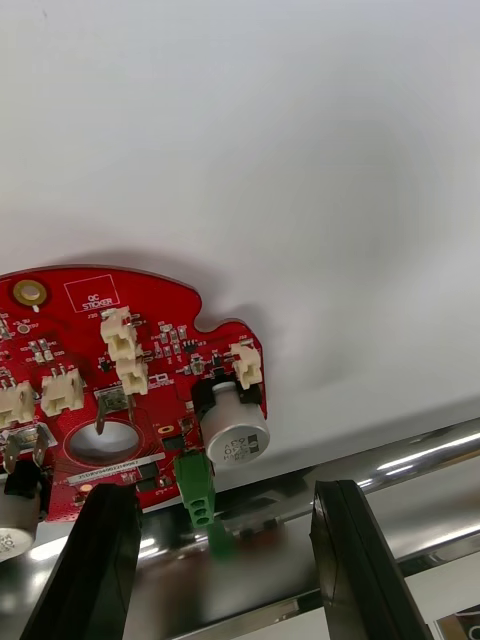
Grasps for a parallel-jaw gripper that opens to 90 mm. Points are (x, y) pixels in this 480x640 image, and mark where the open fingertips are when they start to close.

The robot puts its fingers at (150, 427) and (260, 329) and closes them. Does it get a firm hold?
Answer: No

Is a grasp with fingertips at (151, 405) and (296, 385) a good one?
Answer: Yes

